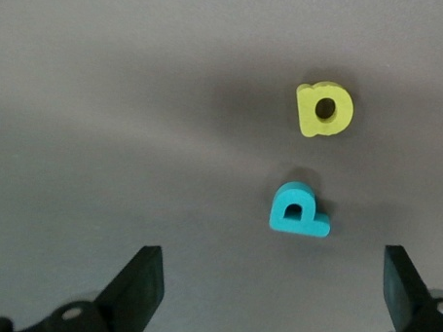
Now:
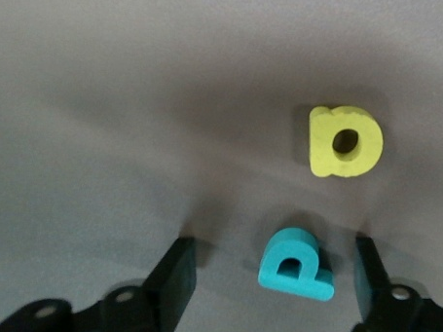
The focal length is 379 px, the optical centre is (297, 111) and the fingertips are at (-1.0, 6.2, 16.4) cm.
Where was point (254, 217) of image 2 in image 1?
[262, 175]
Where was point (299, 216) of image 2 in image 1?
[296, 171]
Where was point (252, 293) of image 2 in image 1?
[266, 237]
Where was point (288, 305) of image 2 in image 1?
[294, 243]
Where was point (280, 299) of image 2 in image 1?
[288, 238]
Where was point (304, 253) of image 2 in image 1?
[303, 199]
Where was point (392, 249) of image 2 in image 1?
[372, 191]
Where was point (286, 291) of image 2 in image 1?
[292, 232]
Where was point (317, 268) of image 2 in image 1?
[315, 210]
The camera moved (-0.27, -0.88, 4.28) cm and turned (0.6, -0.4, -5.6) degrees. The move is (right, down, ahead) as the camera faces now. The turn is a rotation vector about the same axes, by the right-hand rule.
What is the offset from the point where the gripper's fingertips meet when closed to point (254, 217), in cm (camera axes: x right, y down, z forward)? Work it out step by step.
In image 1: (262, 175)
Lens distortion: small
Without the rotation = (262, 175) rotated by (-0.6, 0.4, 5.6) degrees = (258, 175)
Parallax in y = 175 - 217 = -42 px
Pixels from centre = 175 - 111 = 64 px
Depth = (focal length * move down - pixels from centre * move ahead) / parallax = (379 * (-0.88) - 64 * 4.28) / (-42) = (-333.52 - 273.92) / (-42) = -607.44 / (-42) = 14.5 cm
Right of the camera = (x - centre x) * depth / focal length = (254 - 297) * 14.5 / 379 = -1.6 cm
Down from the camera = (y - centre y) * depth / focal length = (217 - 111) * 14.5 / 379 = 4.1 cm
From the fingertips = (right, down, depth) - fingertips = (-1.6, 4.1, 14.5) - (-1.0, 6.2, 16.4) = (-0.6, -2.1, -1.9) cm
Would closing now pinch that exact spot? no
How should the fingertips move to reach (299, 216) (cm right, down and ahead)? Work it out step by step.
In image 1: (296, 171)
Lens distortion: small
Without the rotation = (296, 171) rotated by (-0.6, 0.4, 5.6) degrees = (293, 175)
Parallax in y = 175 - 216 = -41 px
Pixels from centre = 175 - 111 = 64 px
Depth = (focal length * move down - pixels from centre * move ahead) / parallax = (379 * (-0.88) - 64 * 4.28) / (-41) = (-333.52 - 273.92) / (-41) = -607.44 / (-41) = 14.8 cm
Right of the camera = (x - centre x) * depth / focal length = (299 - 297) * 14.8 / 379 = 0.1 cm
Down from the camera = (y - centre y) * depth / focal length = (216 - 111) * 14.8 / 379 = 4.1 cm
From the fingertips = (right, down, depth) - fingertips = (0.1, 4.1, 14.8) - (-1.0, 6.2, 16.4) = (1.1, -2.1, -1.6) cm
Would closing now pinch that exact spot? no
